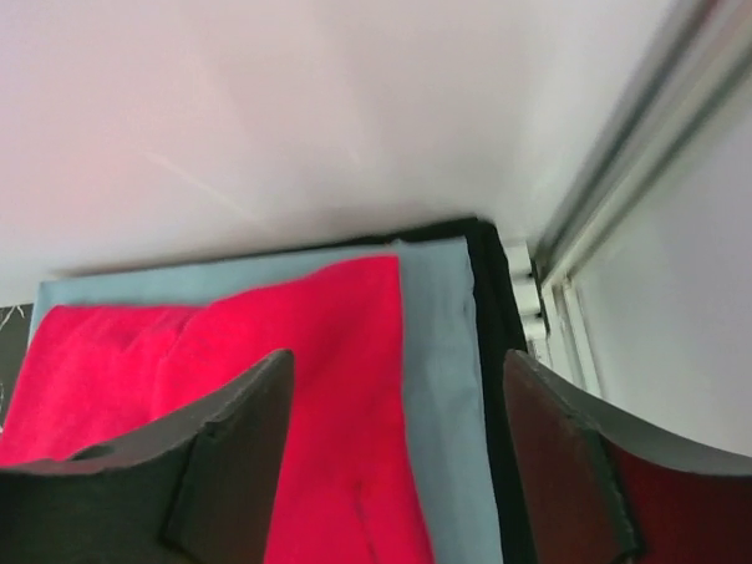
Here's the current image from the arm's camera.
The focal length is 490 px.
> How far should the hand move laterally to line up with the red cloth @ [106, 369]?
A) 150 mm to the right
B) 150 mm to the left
B) 150 mm to the left
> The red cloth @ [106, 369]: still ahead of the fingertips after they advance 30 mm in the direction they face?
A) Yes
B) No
A) Yes
